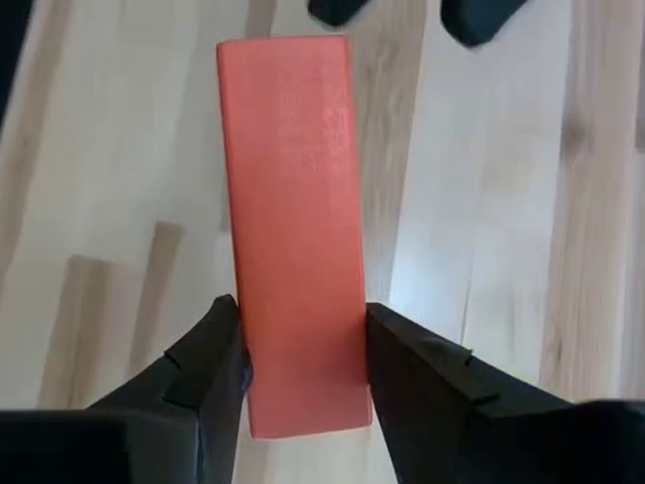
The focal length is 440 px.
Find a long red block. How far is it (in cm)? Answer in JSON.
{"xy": [285, 74], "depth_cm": 9.2}
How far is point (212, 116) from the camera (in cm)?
24.9
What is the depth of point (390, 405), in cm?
8.4
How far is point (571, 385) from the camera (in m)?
0.234
